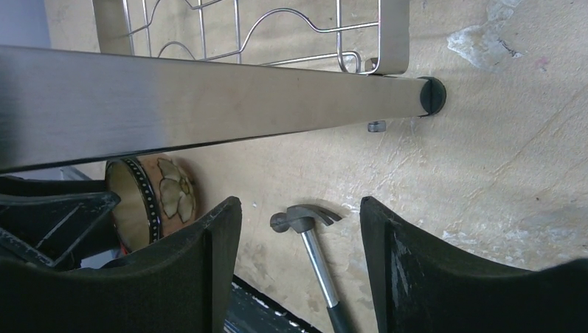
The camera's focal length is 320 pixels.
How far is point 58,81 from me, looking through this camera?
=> 5.4 cm
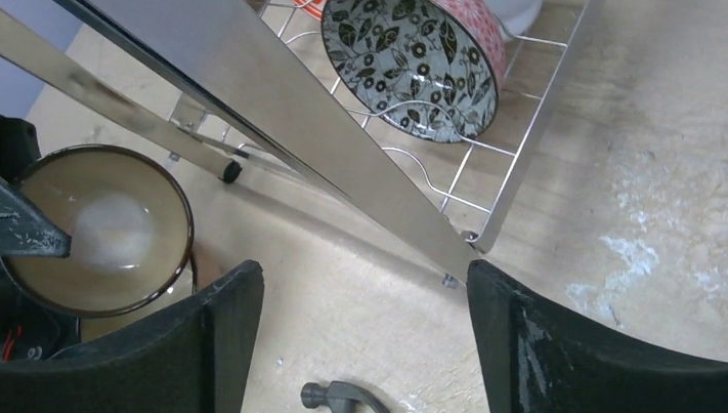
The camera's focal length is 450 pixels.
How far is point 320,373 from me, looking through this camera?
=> 32.4 cm
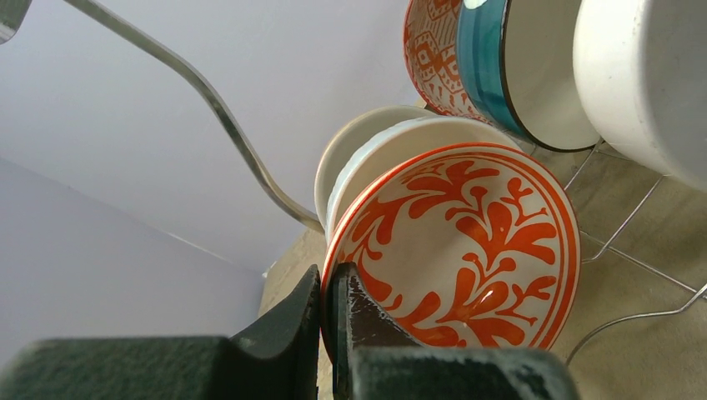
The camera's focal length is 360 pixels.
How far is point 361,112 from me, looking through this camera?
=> 57.3 cm
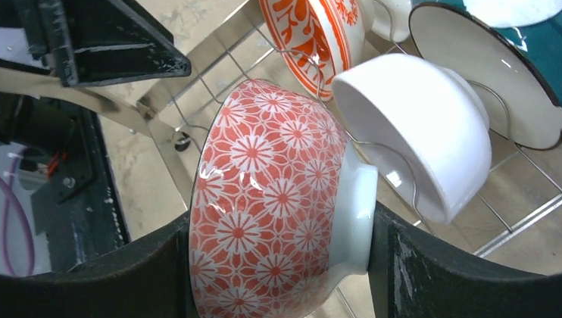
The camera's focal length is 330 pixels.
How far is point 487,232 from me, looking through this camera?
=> 24.0 cm
